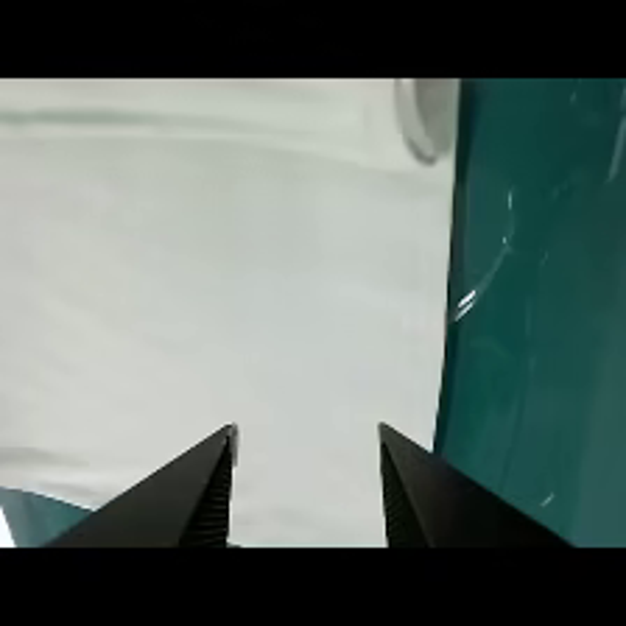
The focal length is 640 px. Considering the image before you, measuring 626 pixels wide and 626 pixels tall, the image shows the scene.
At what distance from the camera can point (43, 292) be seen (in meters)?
0.35

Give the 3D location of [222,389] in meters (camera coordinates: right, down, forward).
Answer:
(-0.027, 0.023, 0.350)

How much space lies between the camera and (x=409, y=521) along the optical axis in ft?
0.43

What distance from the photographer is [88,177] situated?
1.006ft

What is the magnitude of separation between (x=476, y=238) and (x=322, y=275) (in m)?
0.07

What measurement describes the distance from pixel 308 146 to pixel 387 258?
5.9 cm

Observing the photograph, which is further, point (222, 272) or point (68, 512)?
point (68, 512)

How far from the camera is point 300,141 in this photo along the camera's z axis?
26.9 centimetres

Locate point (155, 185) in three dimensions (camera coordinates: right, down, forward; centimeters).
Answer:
(-5.4, -7.6, 29.8)

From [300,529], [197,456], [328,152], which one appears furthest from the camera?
[300,529]

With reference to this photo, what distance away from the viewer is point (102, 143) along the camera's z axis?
0.29 meters

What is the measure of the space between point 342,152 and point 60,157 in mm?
136

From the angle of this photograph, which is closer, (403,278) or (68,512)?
(403,278)

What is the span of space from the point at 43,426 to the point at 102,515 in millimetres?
313

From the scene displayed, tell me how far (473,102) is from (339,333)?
0.12 meters

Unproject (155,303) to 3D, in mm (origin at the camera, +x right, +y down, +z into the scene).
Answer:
(-60, -23, 333)

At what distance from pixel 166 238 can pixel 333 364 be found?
4.06 inches

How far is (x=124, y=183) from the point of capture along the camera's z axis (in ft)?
0.99

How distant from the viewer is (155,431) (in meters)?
0.38

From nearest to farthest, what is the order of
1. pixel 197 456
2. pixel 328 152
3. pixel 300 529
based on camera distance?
pixel 197 456 < pixel 328 152 < pixel 300 529

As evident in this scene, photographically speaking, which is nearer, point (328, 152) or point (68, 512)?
point (328, 152)

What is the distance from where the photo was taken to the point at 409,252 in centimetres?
27.9

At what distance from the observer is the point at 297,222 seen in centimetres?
28.7
